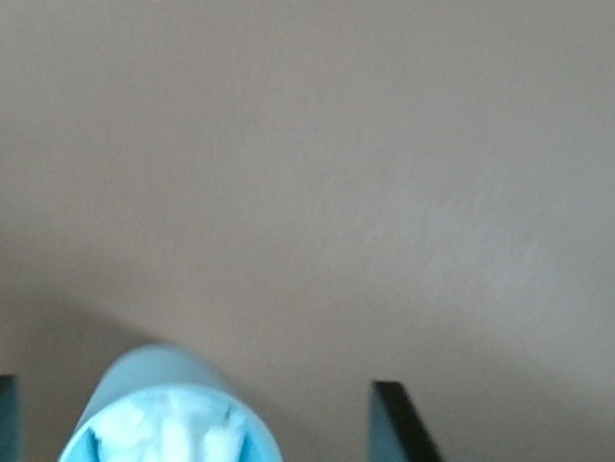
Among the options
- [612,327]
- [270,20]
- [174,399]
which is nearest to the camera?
[174,399]

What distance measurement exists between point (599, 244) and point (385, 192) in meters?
0.111

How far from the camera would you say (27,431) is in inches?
10.99

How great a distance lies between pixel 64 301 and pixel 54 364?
0.093 ft

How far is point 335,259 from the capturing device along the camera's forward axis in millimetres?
302

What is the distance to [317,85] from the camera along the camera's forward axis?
0.957 feet

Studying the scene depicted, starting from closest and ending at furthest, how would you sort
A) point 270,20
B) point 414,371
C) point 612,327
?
point 270,20 < point 414,371 < point 612,327

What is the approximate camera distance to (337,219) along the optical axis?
30.0cm

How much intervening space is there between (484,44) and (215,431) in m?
0.211

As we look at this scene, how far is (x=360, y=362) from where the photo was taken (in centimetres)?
31.0

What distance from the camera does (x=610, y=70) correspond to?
12.76 inches

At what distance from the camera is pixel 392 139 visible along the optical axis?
0.992 feet

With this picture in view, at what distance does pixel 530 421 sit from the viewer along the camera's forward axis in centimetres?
33.3

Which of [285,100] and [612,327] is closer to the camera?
[285,100]

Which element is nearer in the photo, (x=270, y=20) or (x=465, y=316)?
(x=270, y=20)

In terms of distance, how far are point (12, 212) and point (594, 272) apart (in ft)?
0.902

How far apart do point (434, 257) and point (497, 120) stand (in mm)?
71

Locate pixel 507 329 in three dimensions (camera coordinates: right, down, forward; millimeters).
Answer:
(95, 46, 325)

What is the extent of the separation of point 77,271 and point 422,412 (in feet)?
0.568

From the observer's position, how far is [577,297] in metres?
0.332

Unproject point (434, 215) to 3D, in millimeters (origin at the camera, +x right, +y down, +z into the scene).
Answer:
(58, -8, 311)

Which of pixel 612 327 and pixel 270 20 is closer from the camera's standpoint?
pixel 270 20

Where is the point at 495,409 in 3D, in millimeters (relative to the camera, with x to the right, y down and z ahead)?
(89, 85, 328)
